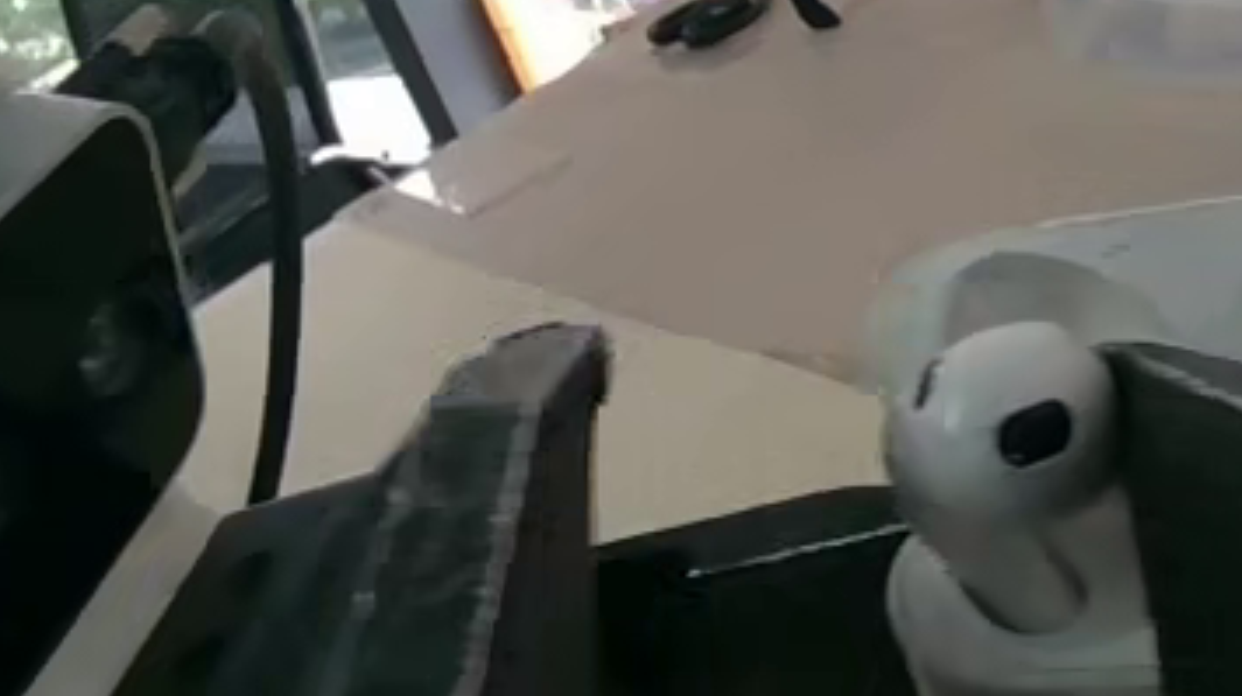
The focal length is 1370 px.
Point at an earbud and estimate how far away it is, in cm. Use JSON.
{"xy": [1002, 435], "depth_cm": 9.0}
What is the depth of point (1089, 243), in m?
0.104
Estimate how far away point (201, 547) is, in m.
0.138
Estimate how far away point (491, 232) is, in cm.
58.8
